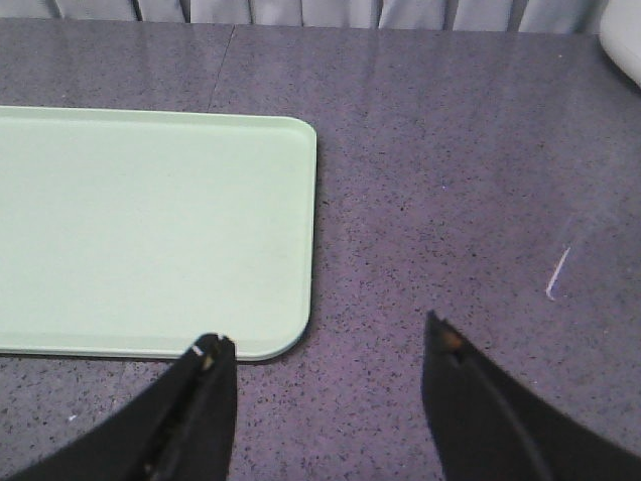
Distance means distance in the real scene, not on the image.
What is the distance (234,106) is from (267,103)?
35 mm

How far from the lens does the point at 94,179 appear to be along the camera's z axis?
41.9 centimetres

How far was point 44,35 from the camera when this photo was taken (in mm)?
617

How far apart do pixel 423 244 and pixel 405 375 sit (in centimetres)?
11.4

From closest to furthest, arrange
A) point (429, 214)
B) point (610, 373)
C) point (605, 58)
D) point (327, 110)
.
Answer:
point (610, 373), point (429, 214), point (327, 110), point (605, 58)

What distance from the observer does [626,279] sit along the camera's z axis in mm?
364

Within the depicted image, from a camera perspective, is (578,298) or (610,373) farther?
(578,298)

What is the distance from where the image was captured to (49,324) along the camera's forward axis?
1.055 feet

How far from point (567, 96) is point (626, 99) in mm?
62

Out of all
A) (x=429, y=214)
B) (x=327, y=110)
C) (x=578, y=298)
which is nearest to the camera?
(x=578, y=298)

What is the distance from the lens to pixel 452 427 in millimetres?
96

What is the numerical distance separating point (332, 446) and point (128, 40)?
0.551 meters

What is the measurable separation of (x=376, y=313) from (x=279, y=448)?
10.8cm

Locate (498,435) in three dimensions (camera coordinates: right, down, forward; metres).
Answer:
(0.026, 0.028, 0.073)

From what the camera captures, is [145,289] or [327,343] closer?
[327,343]

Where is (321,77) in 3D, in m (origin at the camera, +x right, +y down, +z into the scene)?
(0.001, -0.186, 0.563)

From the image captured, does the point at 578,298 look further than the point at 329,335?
Yes

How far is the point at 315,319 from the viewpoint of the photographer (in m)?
0.332

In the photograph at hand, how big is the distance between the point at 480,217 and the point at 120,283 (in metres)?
0.280

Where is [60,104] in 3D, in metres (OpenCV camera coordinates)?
(-0.265, -0.139, 0.506)

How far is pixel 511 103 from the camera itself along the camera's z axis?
0.532 m

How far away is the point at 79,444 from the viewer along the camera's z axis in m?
0.072

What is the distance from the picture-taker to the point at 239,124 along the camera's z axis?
0.481 m
